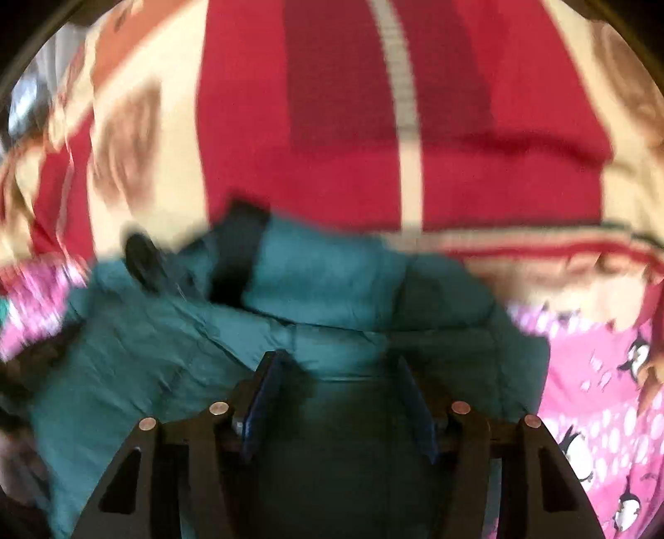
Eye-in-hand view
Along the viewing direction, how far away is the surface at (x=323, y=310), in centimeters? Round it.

about 13cm

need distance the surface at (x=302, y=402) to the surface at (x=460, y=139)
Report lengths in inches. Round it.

about 6in

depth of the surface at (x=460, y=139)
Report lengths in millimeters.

about 109mm

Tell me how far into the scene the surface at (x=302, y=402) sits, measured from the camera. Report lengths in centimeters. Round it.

about 11cm

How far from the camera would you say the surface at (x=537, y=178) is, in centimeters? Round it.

about 10cm

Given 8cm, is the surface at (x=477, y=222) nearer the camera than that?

nope

